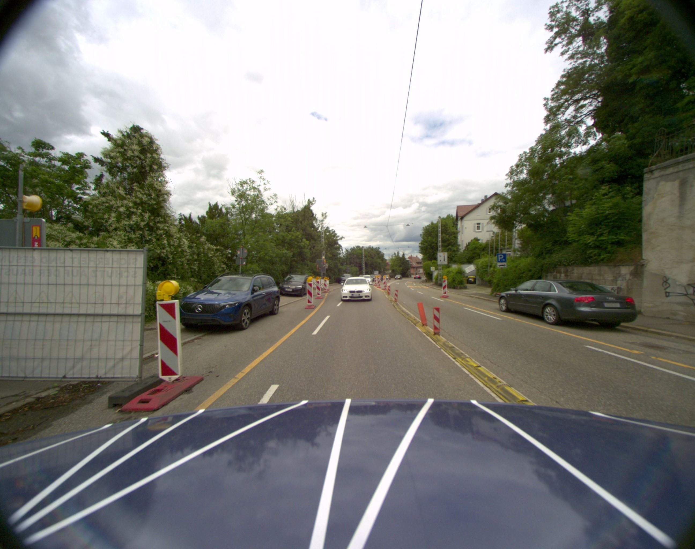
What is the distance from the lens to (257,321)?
9.26 metres

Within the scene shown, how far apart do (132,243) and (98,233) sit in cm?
268

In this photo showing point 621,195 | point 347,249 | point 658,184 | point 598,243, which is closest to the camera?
point 658,184

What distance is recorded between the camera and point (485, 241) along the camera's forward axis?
53.9 m

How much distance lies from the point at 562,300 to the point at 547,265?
6510mm

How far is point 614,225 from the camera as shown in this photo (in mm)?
9064

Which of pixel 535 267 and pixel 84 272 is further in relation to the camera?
pixel 535 267

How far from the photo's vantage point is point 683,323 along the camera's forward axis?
23.3ft

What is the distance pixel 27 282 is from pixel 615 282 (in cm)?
1535

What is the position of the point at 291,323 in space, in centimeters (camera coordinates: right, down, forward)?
(-208, 166, 881)

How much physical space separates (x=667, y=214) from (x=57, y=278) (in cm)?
1432

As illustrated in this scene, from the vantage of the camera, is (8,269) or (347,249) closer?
(8,269)

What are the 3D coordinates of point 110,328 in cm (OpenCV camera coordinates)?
(-317, 68, 324)

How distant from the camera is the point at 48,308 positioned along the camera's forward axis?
10.7 ft

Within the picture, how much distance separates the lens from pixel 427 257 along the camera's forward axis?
51142 mm

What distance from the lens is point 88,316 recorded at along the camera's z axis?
327 cm

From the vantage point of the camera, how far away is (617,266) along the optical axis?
8897mm

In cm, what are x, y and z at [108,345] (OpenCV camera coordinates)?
(-322, 91, 327)

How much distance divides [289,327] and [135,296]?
5.17m

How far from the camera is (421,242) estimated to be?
51510mm

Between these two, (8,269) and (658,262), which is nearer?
(8,269)

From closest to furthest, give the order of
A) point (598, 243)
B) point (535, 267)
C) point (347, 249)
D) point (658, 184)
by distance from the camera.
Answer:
point (658, 184) → point (598, 243) → point (535, 267) → point (347, 249)

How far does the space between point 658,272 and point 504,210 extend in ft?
25.2
